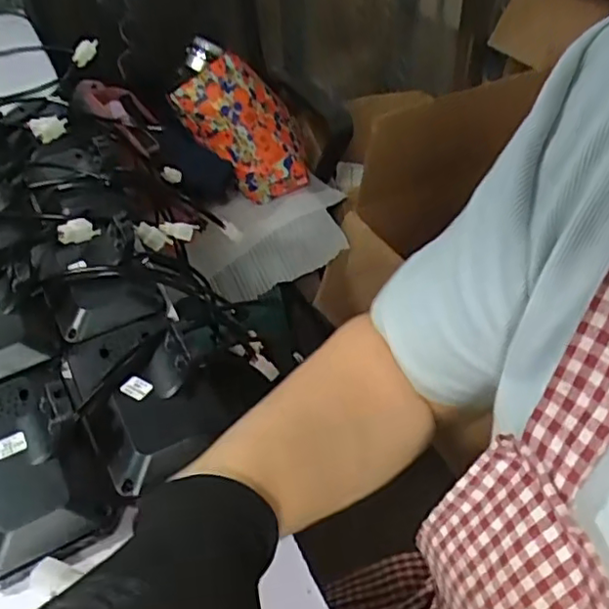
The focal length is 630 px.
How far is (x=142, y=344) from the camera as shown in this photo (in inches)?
18.83

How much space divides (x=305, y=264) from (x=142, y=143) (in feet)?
1.19

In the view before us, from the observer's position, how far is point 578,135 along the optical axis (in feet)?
0.78

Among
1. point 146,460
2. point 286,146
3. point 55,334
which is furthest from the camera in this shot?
point 286,146

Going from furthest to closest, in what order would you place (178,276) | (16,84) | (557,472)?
(16,84), (178,276), (557,472)

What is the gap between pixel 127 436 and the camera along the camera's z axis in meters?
0.42

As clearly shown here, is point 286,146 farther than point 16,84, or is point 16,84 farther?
point 286,146

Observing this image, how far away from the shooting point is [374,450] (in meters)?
0.34

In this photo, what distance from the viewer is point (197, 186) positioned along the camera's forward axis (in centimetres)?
115.1

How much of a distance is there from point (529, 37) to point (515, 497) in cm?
137.9

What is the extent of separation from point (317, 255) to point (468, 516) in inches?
37.88

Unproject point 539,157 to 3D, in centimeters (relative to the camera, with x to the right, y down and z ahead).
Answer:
(9.1, -5.7, 25.3)

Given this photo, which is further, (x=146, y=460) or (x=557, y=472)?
(x=146, y=460)

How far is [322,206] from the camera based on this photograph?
4.119 feet

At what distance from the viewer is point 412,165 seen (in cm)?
109.6

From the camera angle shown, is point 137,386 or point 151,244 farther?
point 151,244

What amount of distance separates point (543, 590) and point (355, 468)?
0.391 feet

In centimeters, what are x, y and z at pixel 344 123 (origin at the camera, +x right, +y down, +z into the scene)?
(7.8, -35.8, 127.5)

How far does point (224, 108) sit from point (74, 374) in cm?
77.9

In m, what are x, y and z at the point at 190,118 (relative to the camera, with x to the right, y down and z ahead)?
(-0.213, -0.343, 1.178)

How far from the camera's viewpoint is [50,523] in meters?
0.37

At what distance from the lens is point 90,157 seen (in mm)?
680

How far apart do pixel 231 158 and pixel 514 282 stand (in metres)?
1.00
